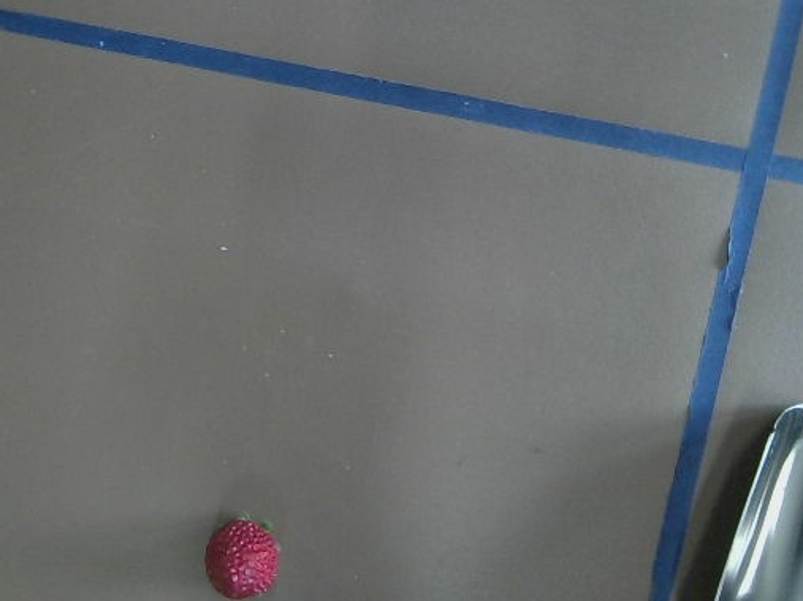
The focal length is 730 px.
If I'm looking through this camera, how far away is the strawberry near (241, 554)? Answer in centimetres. around 30.1 centimetres
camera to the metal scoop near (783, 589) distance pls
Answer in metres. around 0.285 metres
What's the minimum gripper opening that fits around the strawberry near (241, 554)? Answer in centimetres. around 2.9 centimetres
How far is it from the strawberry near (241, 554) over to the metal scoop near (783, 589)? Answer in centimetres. around 21.5 centimetres
